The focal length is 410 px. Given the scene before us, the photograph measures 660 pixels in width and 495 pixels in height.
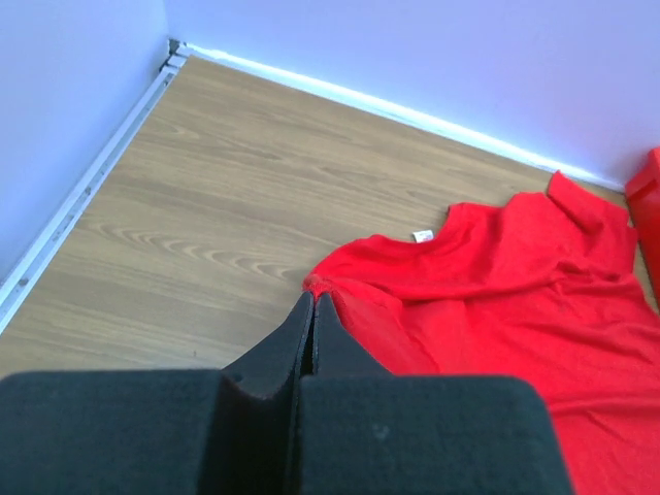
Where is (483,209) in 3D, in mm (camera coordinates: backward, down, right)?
(-552, -58, 206)

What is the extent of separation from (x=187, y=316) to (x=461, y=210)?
36.4cm

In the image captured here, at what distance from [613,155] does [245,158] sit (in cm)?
58.3

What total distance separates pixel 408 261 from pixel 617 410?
0.935 feet

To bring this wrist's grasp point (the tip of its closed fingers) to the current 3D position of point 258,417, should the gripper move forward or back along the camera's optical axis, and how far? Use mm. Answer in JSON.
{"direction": "back", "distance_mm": 104}

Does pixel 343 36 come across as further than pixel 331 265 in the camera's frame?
Yes

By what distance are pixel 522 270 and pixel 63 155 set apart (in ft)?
1.819

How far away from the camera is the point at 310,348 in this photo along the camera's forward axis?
0.100 m

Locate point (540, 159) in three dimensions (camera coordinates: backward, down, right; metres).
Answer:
(-0.662, -0.154, 0.344)

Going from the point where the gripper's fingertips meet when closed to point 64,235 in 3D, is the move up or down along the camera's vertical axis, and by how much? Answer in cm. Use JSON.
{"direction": "up", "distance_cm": 3.6}

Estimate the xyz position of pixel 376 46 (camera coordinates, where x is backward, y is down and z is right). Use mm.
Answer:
(-576, -295, 63)

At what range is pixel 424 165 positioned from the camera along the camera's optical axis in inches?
23.03

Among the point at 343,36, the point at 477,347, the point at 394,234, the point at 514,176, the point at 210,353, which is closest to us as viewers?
the point at 210,353

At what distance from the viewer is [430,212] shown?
21.19 inches

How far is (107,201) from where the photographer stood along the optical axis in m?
0.436

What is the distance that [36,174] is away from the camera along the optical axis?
1.357 feet

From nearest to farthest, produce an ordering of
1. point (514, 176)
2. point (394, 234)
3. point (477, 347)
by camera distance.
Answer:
point (477, 347) → point (394, 234) → point (514, 176)

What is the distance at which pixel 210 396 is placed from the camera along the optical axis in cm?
3.5

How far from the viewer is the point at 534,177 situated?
63.1cm

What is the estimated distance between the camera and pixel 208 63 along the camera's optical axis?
59.5cm

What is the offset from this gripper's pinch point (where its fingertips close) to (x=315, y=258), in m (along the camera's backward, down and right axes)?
(-0.311, -0.012, -0.014)

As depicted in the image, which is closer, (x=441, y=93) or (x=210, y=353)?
(x=210, y=353)

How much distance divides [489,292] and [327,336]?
1.365ft

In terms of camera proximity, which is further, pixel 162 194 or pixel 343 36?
pixel 343 36

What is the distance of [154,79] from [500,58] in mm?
495

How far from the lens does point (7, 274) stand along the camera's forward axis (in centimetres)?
38.8

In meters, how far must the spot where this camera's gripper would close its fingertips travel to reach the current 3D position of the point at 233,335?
0.267
